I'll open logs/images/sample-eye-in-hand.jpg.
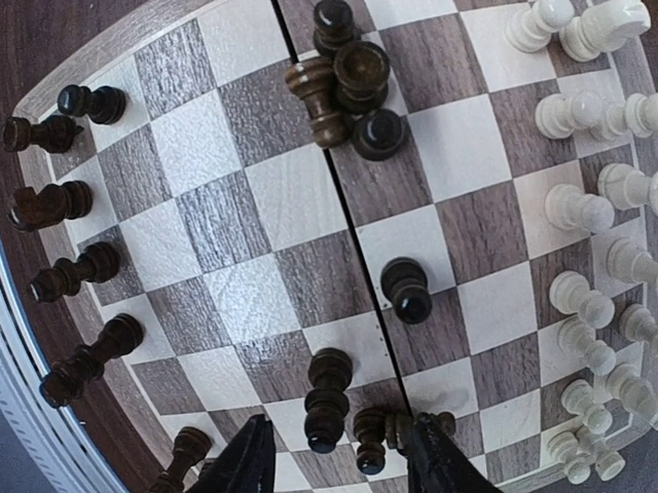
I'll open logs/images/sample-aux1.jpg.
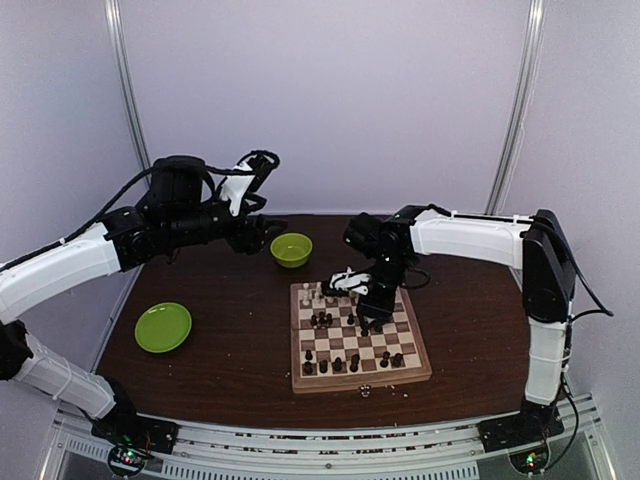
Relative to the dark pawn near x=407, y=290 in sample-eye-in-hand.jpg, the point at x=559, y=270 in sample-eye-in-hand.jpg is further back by 21 millimeters.
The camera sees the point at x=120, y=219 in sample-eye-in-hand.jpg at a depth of 122 millimeters.
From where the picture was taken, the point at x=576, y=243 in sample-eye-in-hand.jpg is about 111 millimeters away.
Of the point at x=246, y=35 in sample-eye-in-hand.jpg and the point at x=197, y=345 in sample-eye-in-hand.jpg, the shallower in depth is the point at x=246, y=35 in sample-eye-in-hand.jpg.
